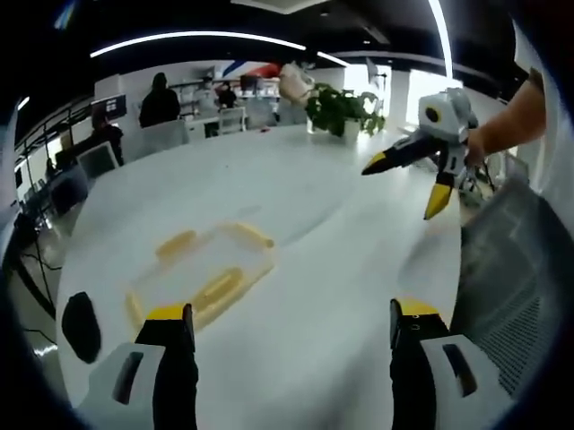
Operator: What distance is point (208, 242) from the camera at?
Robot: I'd say 25.2 centimetres.
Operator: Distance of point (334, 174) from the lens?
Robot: Around 47.8 centimetres.
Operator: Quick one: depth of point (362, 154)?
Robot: Close to 67.2 centimetres.
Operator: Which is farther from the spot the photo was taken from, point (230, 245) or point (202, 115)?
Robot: Point (202, 115), by depth.
